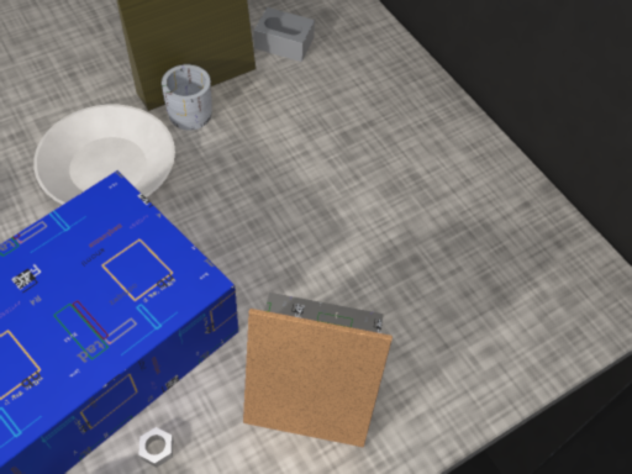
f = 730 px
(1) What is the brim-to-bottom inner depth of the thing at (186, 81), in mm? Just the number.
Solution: 43
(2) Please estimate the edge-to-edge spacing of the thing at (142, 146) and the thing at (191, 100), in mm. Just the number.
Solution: 16
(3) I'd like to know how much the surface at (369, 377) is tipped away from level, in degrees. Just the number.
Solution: 76
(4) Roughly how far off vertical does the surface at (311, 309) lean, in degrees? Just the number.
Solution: 90
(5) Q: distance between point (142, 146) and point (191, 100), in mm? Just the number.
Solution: 74
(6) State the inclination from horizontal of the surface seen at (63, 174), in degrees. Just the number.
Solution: 29
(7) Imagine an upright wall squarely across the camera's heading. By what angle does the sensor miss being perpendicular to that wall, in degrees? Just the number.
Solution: 33
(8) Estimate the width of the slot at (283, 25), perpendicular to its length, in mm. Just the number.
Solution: 22
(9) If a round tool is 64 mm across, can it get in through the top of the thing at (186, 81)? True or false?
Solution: False.
